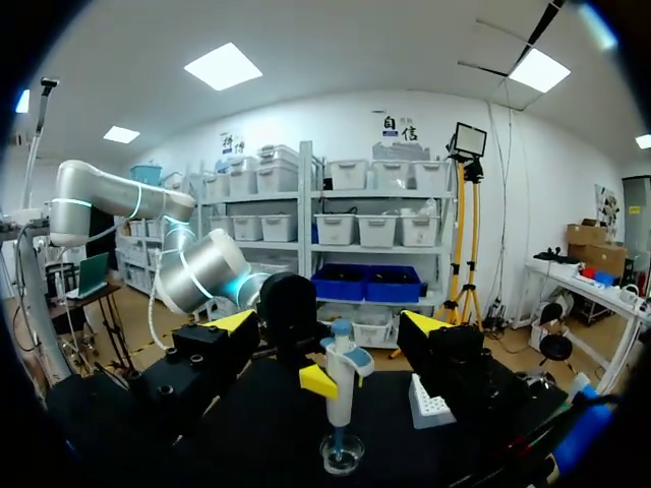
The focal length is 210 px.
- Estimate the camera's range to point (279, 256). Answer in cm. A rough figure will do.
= 220
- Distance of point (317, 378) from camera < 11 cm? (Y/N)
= N
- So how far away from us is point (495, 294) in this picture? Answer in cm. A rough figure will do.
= 179
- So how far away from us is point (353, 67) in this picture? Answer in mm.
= 1569
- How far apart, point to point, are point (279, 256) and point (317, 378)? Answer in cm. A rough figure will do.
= 210
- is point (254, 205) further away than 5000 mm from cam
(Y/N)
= N
